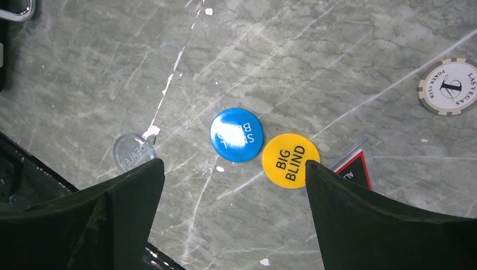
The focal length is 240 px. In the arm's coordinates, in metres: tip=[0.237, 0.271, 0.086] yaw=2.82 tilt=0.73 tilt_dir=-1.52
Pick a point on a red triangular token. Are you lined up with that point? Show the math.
Red triangular token: pixel (354, 169)
Where the gripper would land if it went straight down: (261, 140)
Offset right in the image ≈ 0.077 m
Offset up in the image ≈ -0.017 m
Image right, in the arm's axes = (cos(yaw), sin(yaw)) = (cos(2.82), sin(2.82)) = (-0.949, 0.316)
Image up, in the arm's axes = (-sin(yaw), cos(yaw)) = (-0.316, -0.949)
Move = offset right × image right + offset up × image up = 0.077 × (-0.949, 0.316) + (-0.017) × (-0.316, -0.949) = (-0.068, 0.040) m
Target = tip + move = (0.237, 0.271) + (-0.068, 0.040) = (0.169, 0.311) m
Length of the move = √((-0.068)² + 0.040²) = 0.079 m
Lined up (within 0.02 m)? 0.079 ≥ 0.02, so no
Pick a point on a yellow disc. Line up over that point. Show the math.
Yellow disc: pixel (291, 160)
Where the gripper would land if it went straight down: (261, 140)
Offset right in the image ≈ 0.027 m
Offset up in the image ≈ -0.016 m
Image right, in the arm's axes = (cos(yaw), sin(yaw)) = (cos(2.82), sin(2.82)) = (-0.949, 0.316)
Image up, in the arm's axes = (-sin(yaw), cos(yaw)) = (-0.316, -0.949)
Move = offset right × image right + offset up × image up = 0.027 × (-0.949, 0.316) + (-0.016) × (-0.316, -0.949) = (-0.021, 0.024) m
Target = tip + move = (0.237, 0.271) + (-0.021, 0.024) = (0.216, 0.295) m
Length of the move = √((-0.021)² + 0.024²) = 0.032 m
Already lined up (within 0.02 m)? 0.032 ≥ 0.02, so no
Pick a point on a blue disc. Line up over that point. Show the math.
Blue disc: pixel (236, 135)
Where the gripper would land if it went straight down: (261, 140)
Offset right in the image ≈ -0.022 m
Offset up in the image ≈ 0.003 m
Image right, in the arm's axes = (cos(yaw), sin(yaw)) = (cos(2.82), sin(2.82)) = (-0.949, 0.316)
Image up, in the arm's axes = (-sin(yaw), cos(yaw)) = (-0.316, -0.949)
Move = offset right × image right + offset up × image up = -0.022 × (-0.949, 0.316) + 0.003 × (-0.316, -0.949) = (0.020, -0.010) m
Target = tip + move = (0.237, 0.271) + (0.020, -0.010) = (0.257, 0.261) m
Length of the move = √(0.020² + (-0.010)²) = 0.022 m
Already lined up (within 0.02 m)? 0.022 ≥ 0.02, so no
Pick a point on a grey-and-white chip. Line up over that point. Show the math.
Grey-and-white chip: pixel (450, 86)
Where the gripper would land if it went straight down: (261, 140)
Offset right in the image ≈ 0.135 m
Offset up in the image ≈ 0.048 m
Image right, in the arm's axes = (cos(yaw), sin(yaw)) = (cos(2.82), sin(2.82)) = (-0.949, 0.316)
Image up, in the arm's axes = (-sin(yaw), cos(yaw)) = (-0.316, -0.949)
Move = offset right × image right + offset up × image up = 0.135 × (-0.949, 0.316) + 0.048 × (-0.316, -0.949) = (-0.143, -0.003) m
Target = tip + move = (0.237, 0.271) + (-0.143, -0.003) = (0.094, 0.268) m
Length of the move = √((-0.143)² + (-0.003)²) = 0.143 m
Already lined up (within 0.02 m)? 0.143 ≥ 0.02, so no
